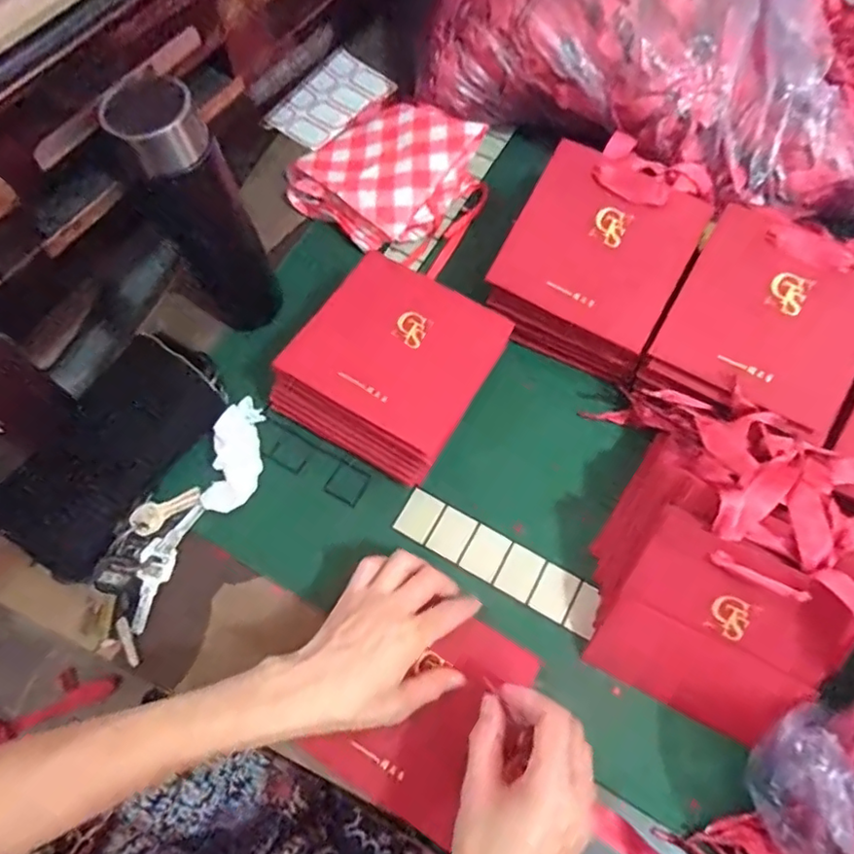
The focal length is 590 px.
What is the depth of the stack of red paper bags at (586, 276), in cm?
50.2
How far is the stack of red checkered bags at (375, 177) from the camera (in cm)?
58.7
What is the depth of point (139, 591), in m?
0.444
